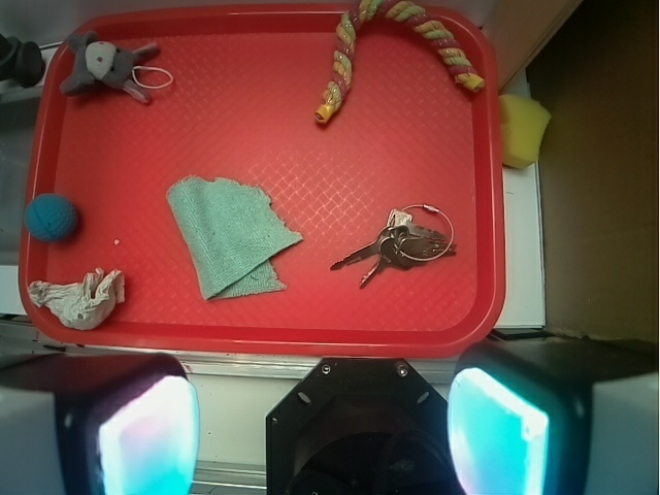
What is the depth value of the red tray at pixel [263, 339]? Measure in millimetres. About 284 millimetres.
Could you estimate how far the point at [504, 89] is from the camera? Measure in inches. About 11.5 inches.
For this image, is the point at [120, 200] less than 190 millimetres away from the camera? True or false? False.
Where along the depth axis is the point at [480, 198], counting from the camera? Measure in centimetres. About 29.5 centimetres.
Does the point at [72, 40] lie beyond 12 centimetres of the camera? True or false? True.
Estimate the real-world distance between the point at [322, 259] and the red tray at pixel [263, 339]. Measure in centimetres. About 8.4 centimetres.
